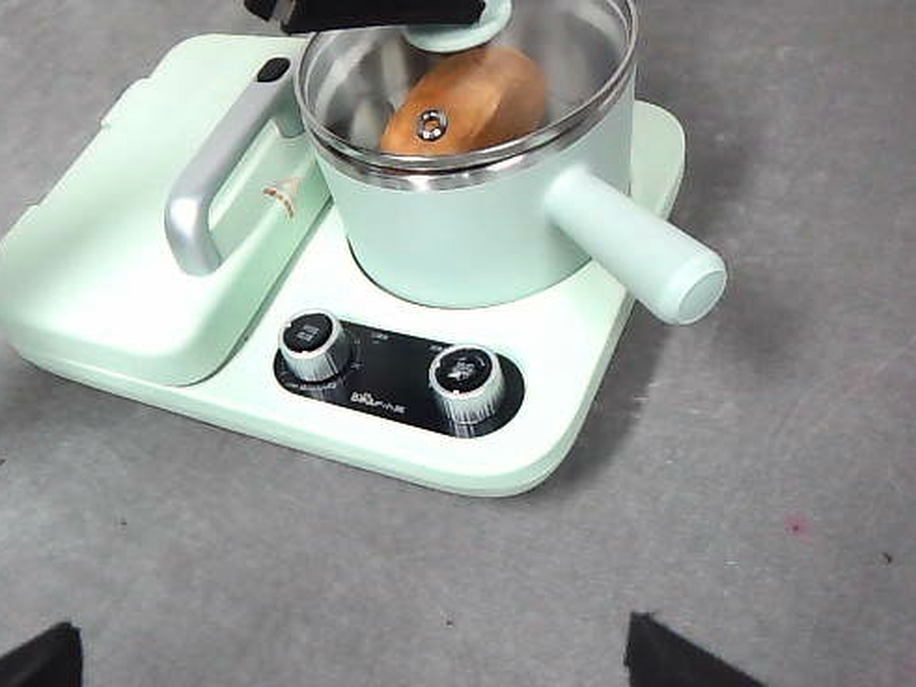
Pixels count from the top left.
Sliding the steamer located at x=485, y=208 over to the orange-brown potato located at x=476, y=103 would move it in the image in this vertical direction: up.
As seen in the photo, from the gripper the steamer located at x=485, y=208 is off to the right.
Compared with the orange-brown potato located at x=476, y=103, the jaws are further to the left in the image.
